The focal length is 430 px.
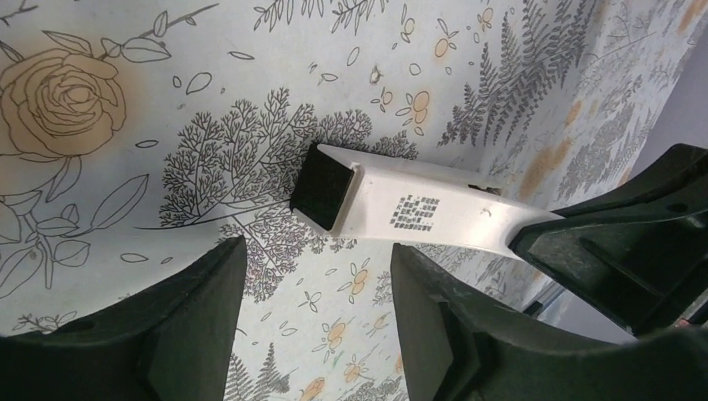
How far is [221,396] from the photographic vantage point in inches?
4.42

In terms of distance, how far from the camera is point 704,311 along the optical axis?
0.217 m

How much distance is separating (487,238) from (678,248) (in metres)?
0.096

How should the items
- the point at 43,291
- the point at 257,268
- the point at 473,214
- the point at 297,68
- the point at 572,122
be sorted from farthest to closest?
the point at 572,122 > the point at 473,214 > the point at 257,268 > the point at 297,68 > the point at 43,291

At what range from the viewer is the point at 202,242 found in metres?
0.145

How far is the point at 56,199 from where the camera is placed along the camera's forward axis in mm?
104

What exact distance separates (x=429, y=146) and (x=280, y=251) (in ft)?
0.308

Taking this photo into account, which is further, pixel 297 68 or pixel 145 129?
pixel 297 68

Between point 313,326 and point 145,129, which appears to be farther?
point 313,326

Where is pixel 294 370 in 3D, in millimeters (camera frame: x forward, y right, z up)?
(229, -32, -91)

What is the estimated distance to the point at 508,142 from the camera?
0.287 meters

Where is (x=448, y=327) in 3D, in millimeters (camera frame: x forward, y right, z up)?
(85, 18, -25)

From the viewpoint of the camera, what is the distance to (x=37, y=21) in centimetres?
8.6

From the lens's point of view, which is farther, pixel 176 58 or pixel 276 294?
pixel 276 294

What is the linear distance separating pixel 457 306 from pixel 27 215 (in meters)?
0.105

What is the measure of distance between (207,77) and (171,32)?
0.016 m

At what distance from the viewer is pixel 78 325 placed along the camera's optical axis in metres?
0.076

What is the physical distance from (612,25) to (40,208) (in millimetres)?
368

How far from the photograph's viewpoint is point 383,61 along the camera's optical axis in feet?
0.549

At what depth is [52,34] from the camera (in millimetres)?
89

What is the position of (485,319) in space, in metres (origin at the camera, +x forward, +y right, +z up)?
(0.085, 0.025, -0.023)

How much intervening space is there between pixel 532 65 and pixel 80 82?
24.0 centimetres

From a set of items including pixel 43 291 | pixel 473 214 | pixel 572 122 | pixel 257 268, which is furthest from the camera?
pixel 572 122
